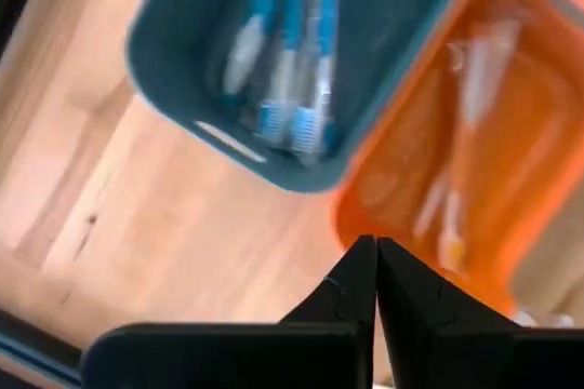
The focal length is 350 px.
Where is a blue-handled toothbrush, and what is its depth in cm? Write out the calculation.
Position in the image: (250, 39)
Opposite edges: (235, 41), (260, 51)
Apparent span = sqrt((260 - 235)^2 + (51 - 41)^2) = 27 px
Physical span ≈ 1.8 cm
Distance from the camera = focal length * physical span / apparent span = 350 * 1.8 / 27 = 23.3 cm
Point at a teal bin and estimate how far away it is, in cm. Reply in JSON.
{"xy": [183, 28], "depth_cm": 21.6}
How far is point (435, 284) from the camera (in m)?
0.073
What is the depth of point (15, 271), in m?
0.291
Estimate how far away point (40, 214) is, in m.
0.282
